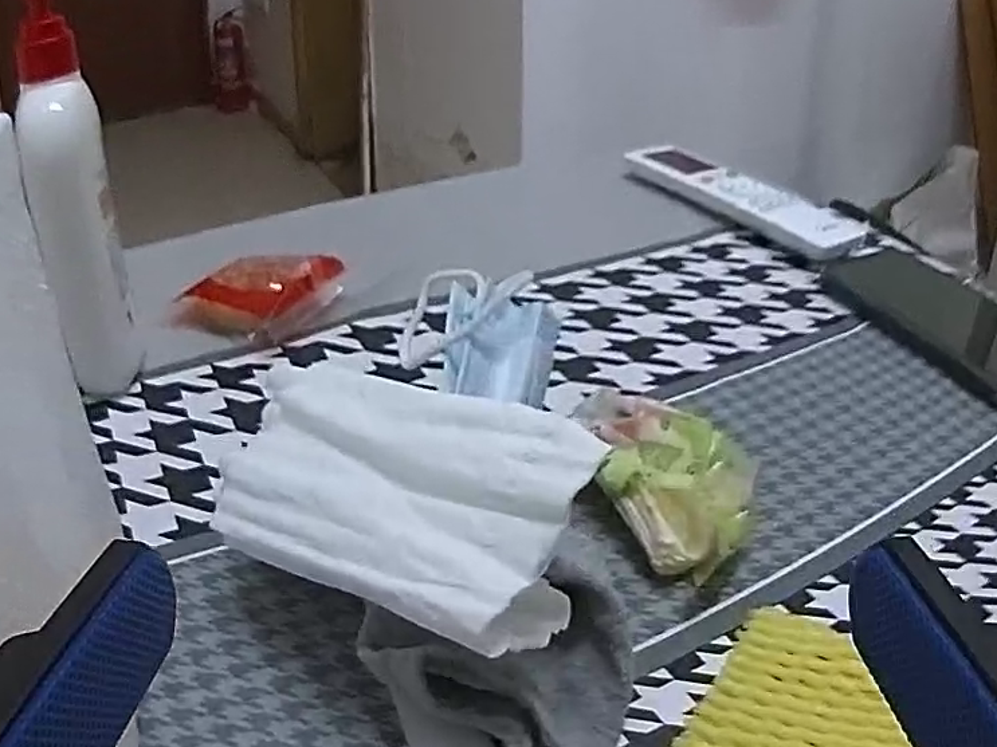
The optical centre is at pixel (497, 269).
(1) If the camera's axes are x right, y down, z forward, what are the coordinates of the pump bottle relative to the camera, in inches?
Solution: (-7.3, -1.2, 12.6)
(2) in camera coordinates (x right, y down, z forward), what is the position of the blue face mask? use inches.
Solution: (-0.2, 0.4, 10.0)
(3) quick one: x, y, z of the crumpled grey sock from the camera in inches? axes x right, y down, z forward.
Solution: (0.2, 3.9, 7.9)
